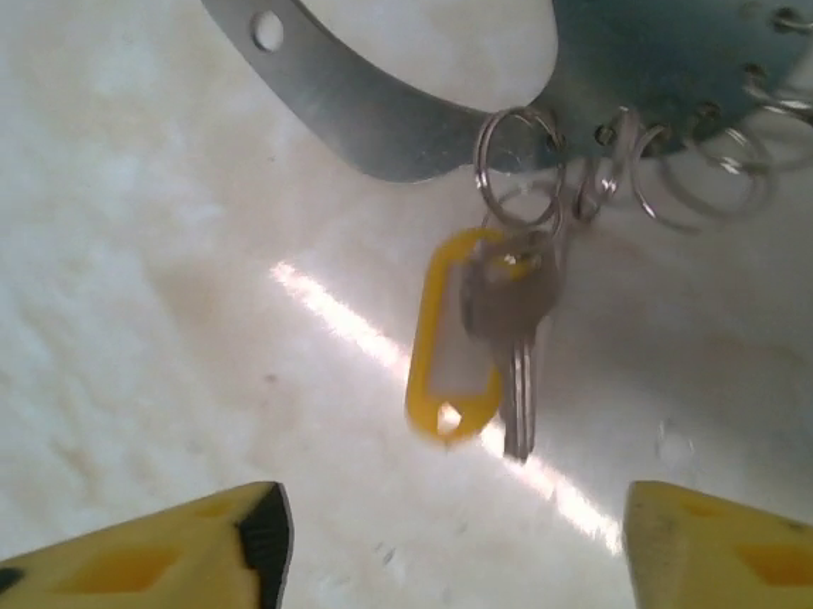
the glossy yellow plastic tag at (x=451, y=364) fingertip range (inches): 1.6
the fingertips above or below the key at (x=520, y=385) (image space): below
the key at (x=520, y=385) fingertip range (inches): 1.5
